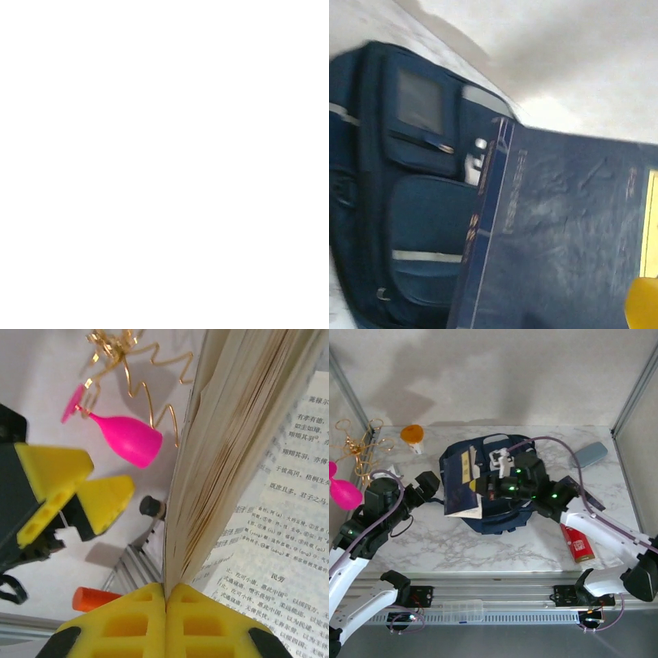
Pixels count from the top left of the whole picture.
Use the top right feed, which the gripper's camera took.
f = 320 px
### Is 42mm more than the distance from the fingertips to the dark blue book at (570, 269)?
no

